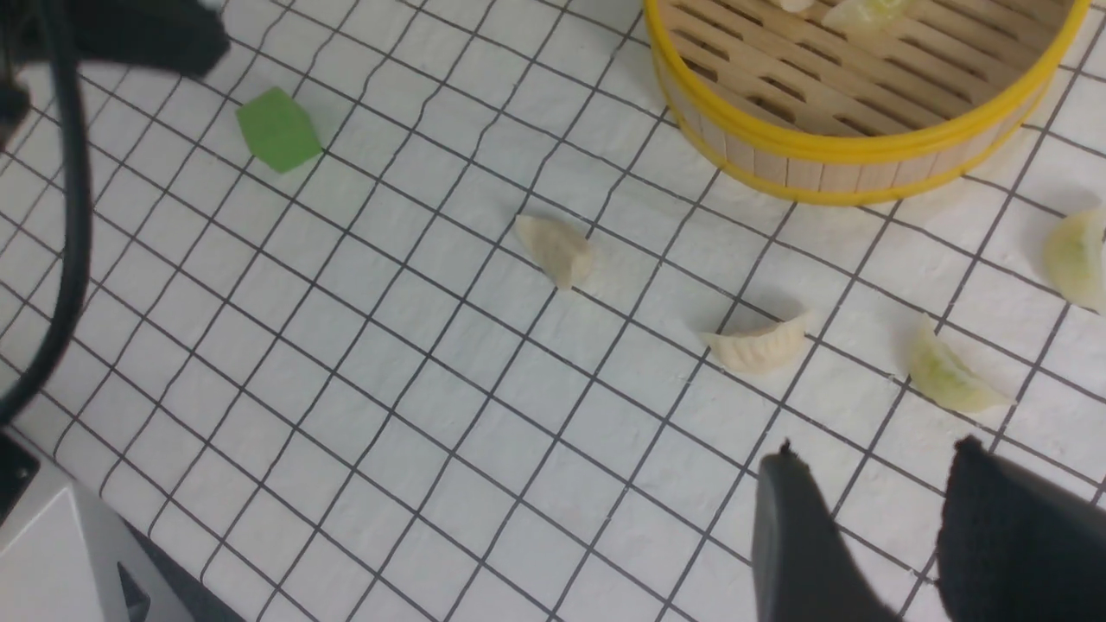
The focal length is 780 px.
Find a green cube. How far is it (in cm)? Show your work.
Position in the image: (274, 123)
Endpoints: (258, 97), (297, 165)
Apparent size = √((297 − 258)² + (165 − 97)²) = 78 px
True size ≈ 5.1 cm
Distance from the camera = focal length × true size ÷ apparent size = 780 × 5.1 ÷ 78 = 51.0 cm
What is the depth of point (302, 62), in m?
0.56
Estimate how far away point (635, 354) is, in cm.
44.7
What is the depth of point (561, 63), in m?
0.51
